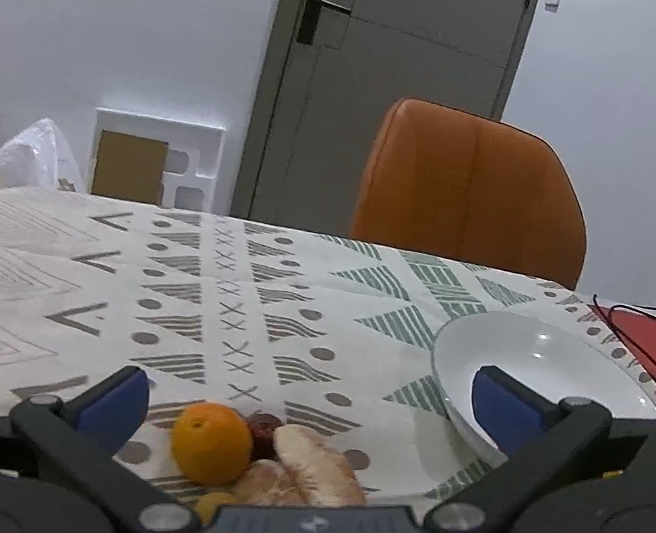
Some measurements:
The worktop located at (15, 288) lies at roughly 321mm from the camera.
The distance from the camera to point (634, 317) comes out to 621mm.
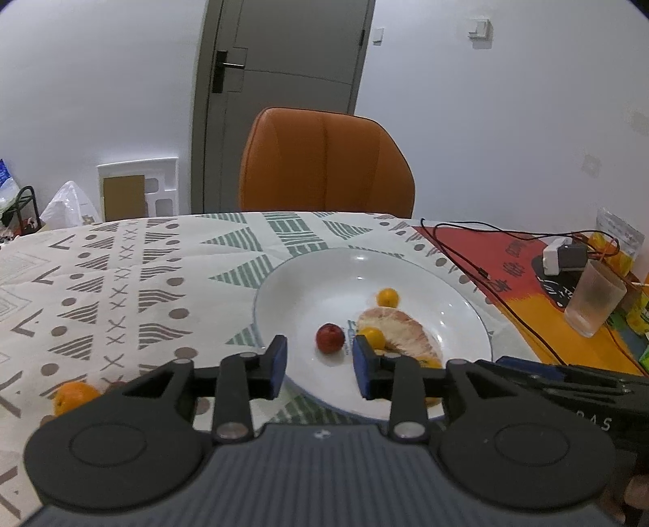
The plate located at (284, 291) lies at roughly 267mm from the camera.
The distance from the camera to point (534, 203) comes out to 719mm.
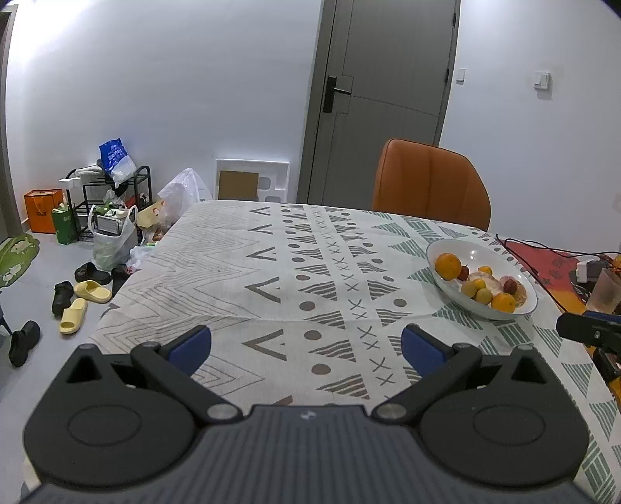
The bowl located at (477, 252) lies at roughly 465mm from the camera.
The distance from the camera to point (324, 218) comes out to 570mm.
